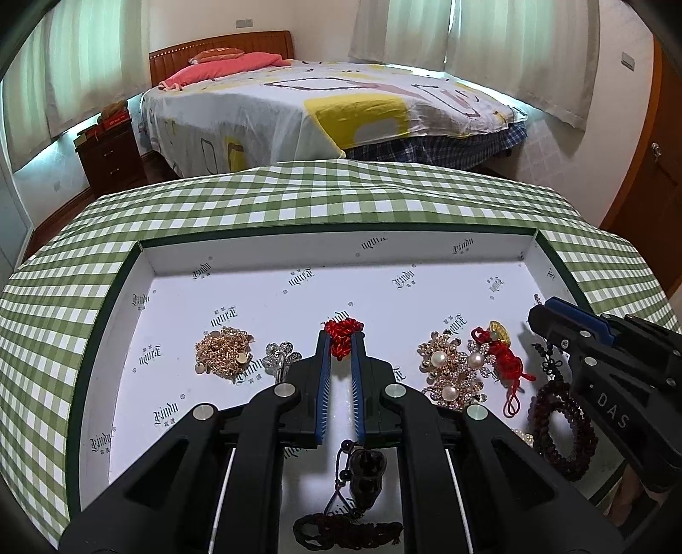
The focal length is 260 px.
<question>Estimate depth: the shallow white tray at [264, 260]. Answer in m. Use a full sentence.</question>
<answer>From the lens, the shallow white tray at [264, 260] is about 0.179 m away.</answer>
<question>Give me the range from the camera to the pearl brooch at [448, 369]. Answer in m. Use a full sentence.</question>
<answer>The distance between the camera and the pearl brooch at [448, 369] comes out to 0.131 m.</answer>
<question>Along the viewing direction, how far away is the silver brooch at [279, 354]? Answer in m. Use a full sentence.</question>
<answer>The silver brooch at [279, 354] lies at roughly 0.139 m from the camera.</answer>
<question>Which one's nearer, the spot at pixel [214, 255] or the bed at [320, 98]? Use a full sentence.</question>
<answer>Looking at the spot at pixel [214, 255] and the bed at [320, 98], what sits nearer the lens is the spot at pixel [214, 255].</answer>
<question>What's the distance to the spot at pixel [421, 206] from the camera position? Answer in m. Use a full sentence.</question>
<answer>The scene depth at the spot at pixel [421, 206] is 0.229 m.</answer>
<question>Does the camera see the spot at pixel [389, 397] at a greater distance than the spot at pixel [125, 365]? Return a boolean.</question>
<answer>false</answer>
<question>How far away does the spot at pixel [564, 321] sit from the point where this was shot? Answer in m. Use a full sentence.</question>
<answer>The picture puts the spot at pixel [564, 321] at a depth of 0.109 m.</answer>
<question>Check: the spot at pixel [462, 332] nearer than 0.1 m to camera? Return a boolean.</question>
<answer>false</answer>
